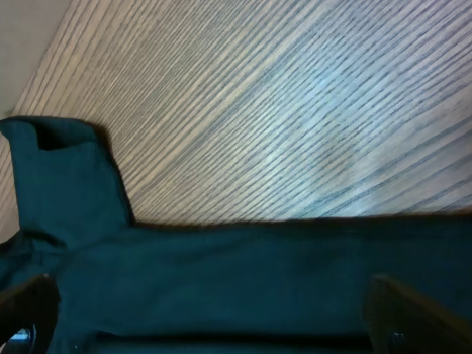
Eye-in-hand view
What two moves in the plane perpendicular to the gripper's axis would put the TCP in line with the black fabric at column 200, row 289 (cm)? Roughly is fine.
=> left by 1 and down by 12
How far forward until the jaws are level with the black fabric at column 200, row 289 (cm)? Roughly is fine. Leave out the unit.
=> 13
